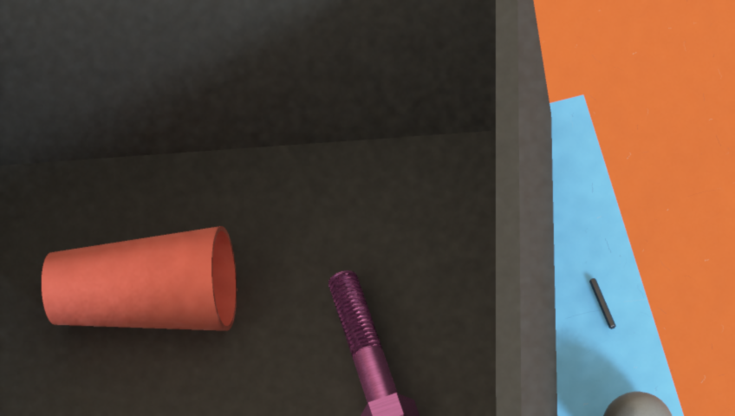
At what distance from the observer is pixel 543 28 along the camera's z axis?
2.168m

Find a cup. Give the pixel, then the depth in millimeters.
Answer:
(145, 282), 1215 millimeters

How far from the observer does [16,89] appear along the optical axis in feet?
4.220

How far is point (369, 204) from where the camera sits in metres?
1.290

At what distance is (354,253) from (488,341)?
11.3cm

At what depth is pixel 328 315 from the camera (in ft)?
4.095

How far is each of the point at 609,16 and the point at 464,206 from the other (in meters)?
0.933

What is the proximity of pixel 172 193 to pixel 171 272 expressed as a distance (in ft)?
0.401

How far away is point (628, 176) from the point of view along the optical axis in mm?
2041

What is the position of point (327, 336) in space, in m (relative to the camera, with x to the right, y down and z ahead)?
(-0.026, 0.082, 1.240)

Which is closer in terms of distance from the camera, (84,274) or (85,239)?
(84,274)

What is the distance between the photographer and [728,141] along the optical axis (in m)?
2.043

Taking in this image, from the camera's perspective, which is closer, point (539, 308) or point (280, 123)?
point (539, 308)

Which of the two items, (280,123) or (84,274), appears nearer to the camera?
(84,274)

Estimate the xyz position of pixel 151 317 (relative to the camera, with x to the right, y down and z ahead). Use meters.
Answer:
(-0.137, 0.069, 1.224)

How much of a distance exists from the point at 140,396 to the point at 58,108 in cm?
20.7

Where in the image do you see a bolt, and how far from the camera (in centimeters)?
(367, 349), 120.0 centimeters

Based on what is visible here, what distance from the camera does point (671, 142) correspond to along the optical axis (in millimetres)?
2055

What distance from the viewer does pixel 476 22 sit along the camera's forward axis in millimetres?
1210
